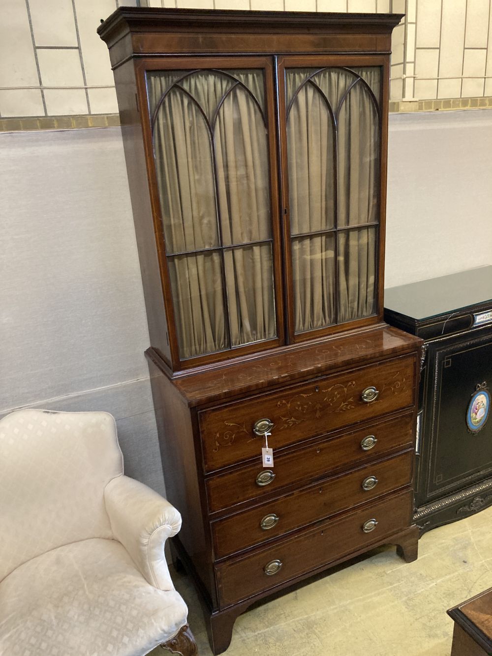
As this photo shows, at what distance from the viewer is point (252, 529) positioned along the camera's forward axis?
196 centimetres

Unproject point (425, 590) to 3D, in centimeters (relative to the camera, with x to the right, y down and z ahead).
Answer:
(78, 113, 223)

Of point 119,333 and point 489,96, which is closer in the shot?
point 119,333

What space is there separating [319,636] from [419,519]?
0.74 metres

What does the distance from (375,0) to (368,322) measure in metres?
1.46

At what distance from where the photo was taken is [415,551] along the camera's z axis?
2389 millimetres

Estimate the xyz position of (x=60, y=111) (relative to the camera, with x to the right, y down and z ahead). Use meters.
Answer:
(-0.67, -0.78, 1.87)

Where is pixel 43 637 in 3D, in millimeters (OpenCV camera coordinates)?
(-592, 905, 1511)

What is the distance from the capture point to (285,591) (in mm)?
2281

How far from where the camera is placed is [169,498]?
2379mm

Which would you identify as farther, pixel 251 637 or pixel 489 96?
pixel 489 96

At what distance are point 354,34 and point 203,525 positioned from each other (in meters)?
1.82

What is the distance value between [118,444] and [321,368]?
0.89 metres

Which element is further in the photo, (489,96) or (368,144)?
(489,96)

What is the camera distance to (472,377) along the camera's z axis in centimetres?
237

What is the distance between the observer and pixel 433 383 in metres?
2.26

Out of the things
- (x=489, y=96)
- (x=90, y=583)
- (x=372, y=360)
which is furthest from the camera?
(x=489, y=96)

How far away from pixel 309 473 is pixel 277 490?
0.48 ft

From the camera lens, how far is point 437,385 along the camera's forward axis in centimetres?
228

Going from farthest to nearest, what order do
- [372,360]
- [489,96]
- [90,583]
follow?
[489,96] → [372,360] → [90,583]

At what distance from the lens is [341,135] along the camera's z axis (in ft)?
6.26

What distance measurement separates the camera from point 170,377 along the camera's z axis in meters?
1.87

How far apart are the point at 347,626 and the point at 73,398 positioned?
145 centimetres
